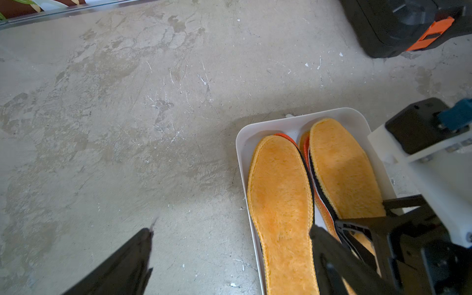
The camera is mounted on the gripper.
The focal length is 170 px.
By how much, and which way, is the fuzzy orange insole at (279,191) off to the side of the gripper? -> 5.7 cm to the right or so.
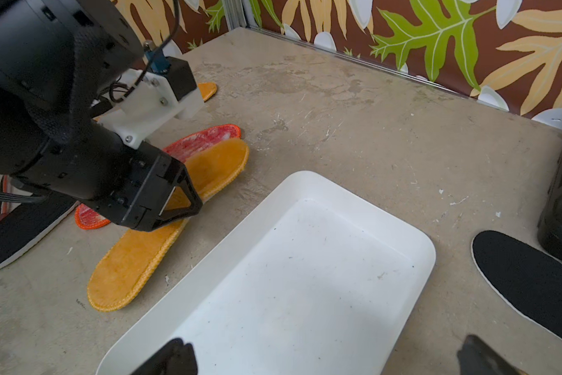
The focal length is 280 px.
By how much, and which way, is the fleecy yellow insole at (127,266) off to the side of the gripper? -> 20.5 cm to the left or so.
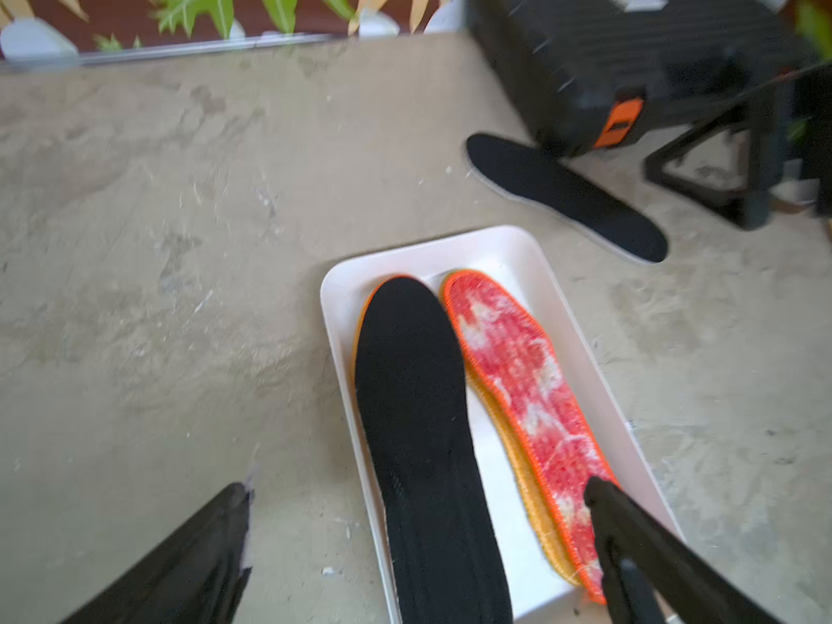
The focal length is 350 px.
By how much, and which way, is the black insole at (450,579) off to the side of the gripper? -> 1.6 cm to the right or so.
